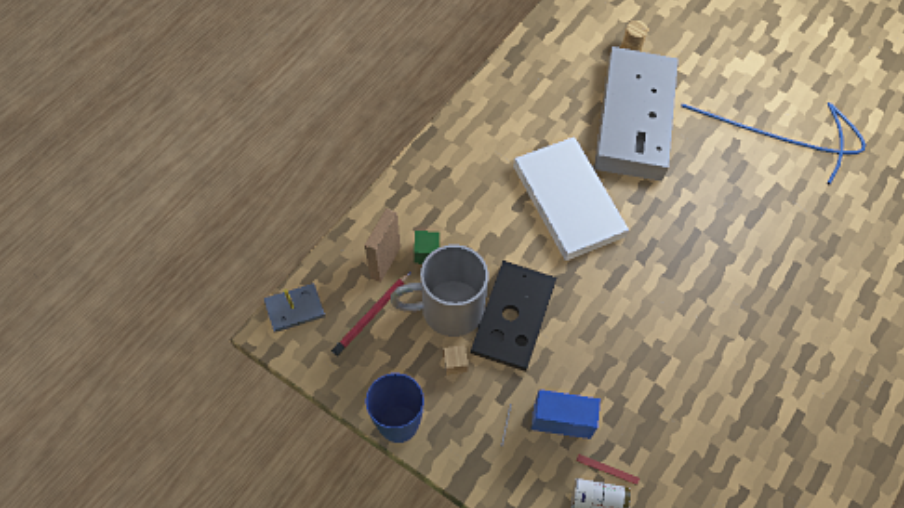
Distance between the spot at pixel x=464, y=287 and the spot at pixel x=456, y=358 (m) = 0.103
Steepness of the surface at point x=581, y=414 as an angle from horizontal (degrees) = 1
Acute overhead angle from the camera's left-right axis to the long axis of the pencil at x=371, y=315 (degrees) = 51
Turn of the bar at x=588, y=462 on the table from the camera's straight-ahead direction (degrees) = 69
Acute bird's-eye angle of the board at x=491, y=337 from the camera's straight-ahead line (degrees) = 18
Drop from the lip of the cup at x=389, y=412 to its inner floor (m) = 0.092
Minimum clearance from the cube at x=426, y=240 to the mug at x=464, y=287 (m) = 0.024
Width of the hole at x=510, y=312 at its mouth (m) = 0.021
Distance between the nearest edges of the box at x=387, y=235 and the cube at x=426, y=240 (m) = 0.018
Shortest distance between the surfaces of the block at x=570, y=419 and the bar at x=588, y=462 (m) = 0.020
